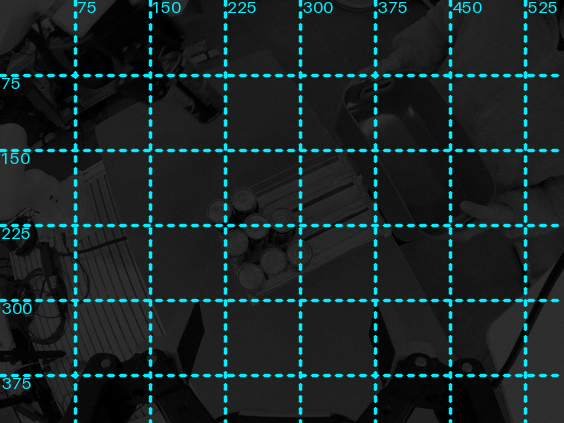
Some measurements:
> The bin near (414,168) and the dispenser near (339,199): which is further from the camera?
dispenser
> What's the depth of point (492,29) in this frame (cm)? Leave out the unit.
41.4
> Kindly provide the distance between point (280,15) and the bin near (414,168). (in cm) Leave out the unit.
207.8
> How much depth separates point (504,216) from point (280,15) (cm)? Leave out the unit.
158.6
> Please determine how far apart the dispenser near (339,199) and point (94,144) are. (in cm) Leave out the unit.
173.8
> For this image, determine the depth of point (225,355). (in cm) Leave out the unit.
67.7
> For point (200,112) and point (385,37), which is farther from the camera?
point (385,37)
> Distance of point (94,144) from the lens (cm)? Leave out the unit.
177.6
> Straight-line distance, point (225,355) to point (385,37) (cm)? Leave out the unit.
236.9
